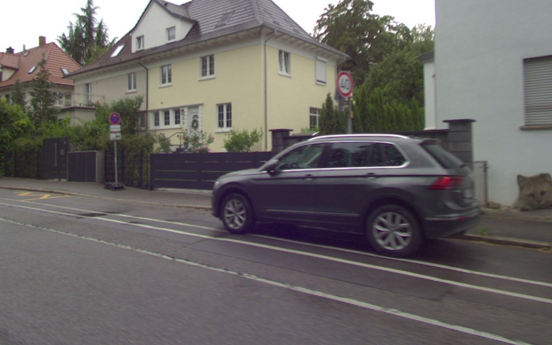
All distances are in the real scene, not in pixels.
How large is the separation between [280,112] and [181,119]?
6.20m

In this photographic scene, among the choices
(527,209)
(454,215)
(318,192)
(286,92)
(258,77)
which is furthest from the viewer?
(286,92)

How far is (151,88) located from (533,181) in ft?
73.1

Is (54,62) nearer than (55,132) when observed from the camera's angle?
No

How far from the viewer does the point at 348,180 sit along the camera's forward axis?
633 centimetres

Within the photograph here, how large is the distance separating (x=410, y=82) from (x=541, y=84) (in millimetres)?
15264

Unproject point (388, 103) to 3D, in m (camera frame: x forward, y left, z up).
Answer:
(18.77, -4.75, 2.88)

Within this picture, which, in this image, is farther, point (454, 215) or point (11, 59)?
point (11, 59)

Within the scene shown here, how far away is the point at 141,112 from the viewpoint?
2754 centimetres

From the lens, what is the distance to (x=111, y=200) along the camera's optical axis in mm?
12697

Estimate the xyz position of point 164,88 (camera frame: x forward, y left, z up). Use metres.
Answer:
(26.22, 6.99, 5.11)

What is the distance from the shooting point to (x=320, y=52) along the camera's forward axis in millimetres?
26113

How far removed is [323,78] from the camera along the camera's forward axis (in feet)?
89.0

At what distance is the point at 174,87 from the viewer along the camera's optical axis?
84.2 feet

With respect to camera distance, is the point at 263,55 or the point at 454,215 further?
the point at 263,55

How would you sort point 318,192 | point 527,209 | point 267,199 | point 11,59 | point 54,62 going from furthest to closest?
point 11,59, point 54,62, point 527,209, point 267,199, point 318,192

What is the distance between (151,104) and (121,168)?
484 inches

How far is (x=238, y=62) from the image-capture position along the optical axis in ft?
74.5

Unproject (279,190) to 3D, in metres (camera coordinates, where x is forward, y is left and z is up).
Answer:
(6.99, -0.04, -0.28)

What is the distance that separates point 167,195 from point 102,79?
66.9ft

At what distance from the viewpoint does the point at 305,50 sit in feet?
83.2

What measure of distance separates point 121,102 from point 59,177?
364 inches

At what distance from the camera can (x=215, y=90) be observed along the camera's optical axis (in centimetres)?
2369
